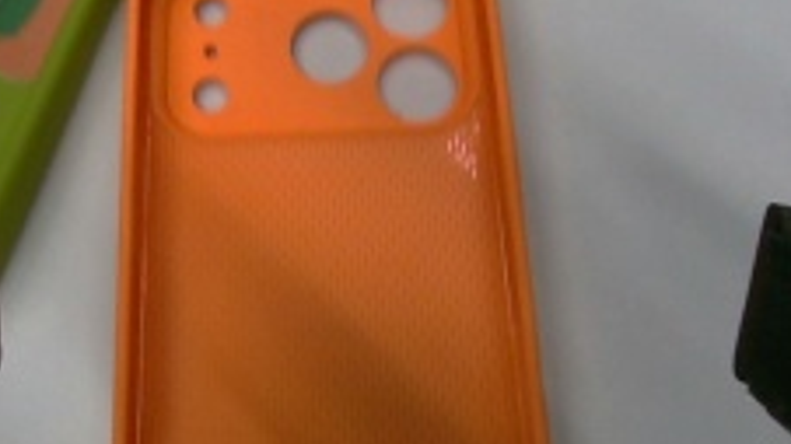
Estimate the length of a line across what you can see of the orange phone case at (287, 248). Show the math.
Physical size ~ 7.7 cm
Endpoints: (120, 248), (526, 248)
Size in the image = 526 - 120 = 406 px
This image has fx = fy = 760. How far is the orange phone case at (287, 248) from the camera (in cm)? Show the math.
Depth = focal length * physical size / size in the image = 760 * 7.7 / 406 = 14.4 cm
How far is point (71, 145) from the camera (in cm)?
15.9
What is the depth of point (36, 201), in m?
0.156
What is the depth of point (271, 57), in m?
0.162
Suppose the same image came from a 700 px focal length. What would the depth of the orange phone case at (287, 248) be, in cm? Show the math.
Depth = focal length * physical size / size in the image = 700 * 7.7 / 406 = 13.3 cm
